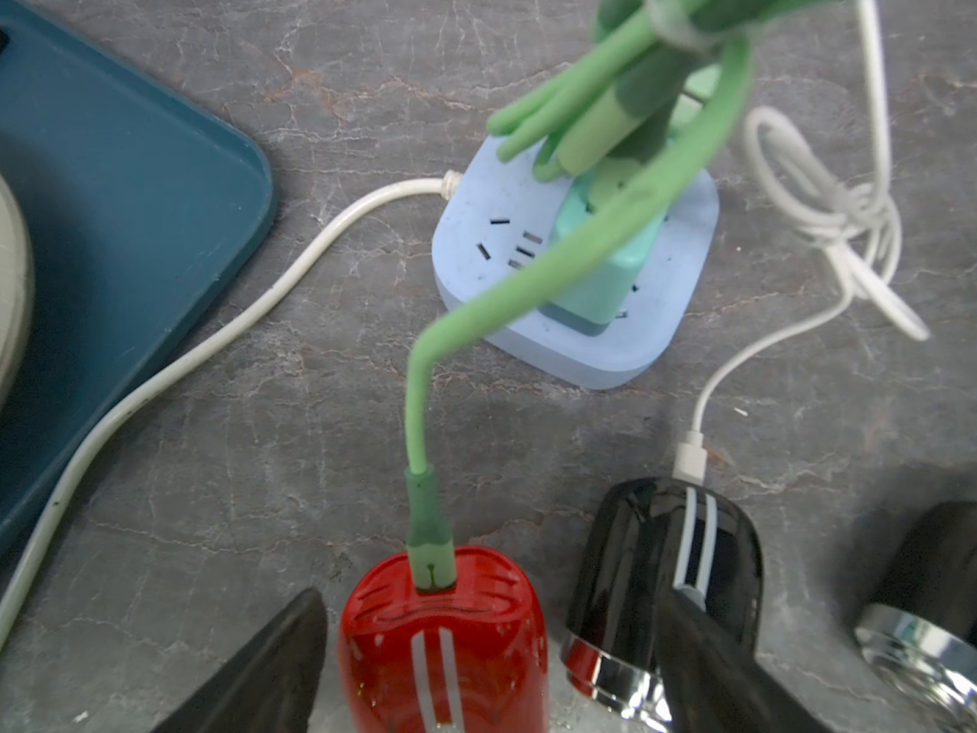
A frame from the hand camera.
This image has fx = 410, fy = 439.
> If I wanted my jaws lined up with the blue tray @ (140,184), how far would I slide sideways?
Looks like 16.4 cm to the left.
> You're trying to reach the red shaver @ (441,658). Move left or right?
Left.
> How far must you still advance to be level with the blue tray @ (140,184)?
14.5 cm from the fingertips.
